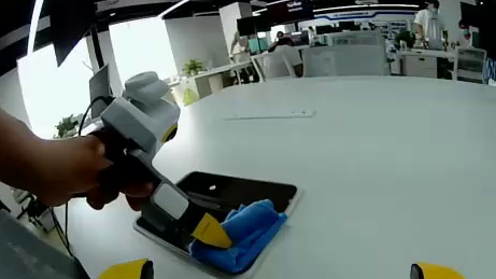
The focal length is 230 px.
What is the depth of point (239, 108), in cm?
73.5
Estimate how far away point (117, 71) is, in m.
3.515
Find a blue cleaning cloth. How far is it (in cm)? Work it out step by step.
Location: (251, 225)
Edges: (225, 221), (258, 255)
Apparent span = sqrt((258 - 225)^2 + (255 - 221)^2) = 47 px
Real span ≈ 5.0 cm
Depth = focal length * real span / apparent span = 230 * 5.0 / 47 = 24.5 cm
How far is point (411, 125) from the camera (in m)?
0.416
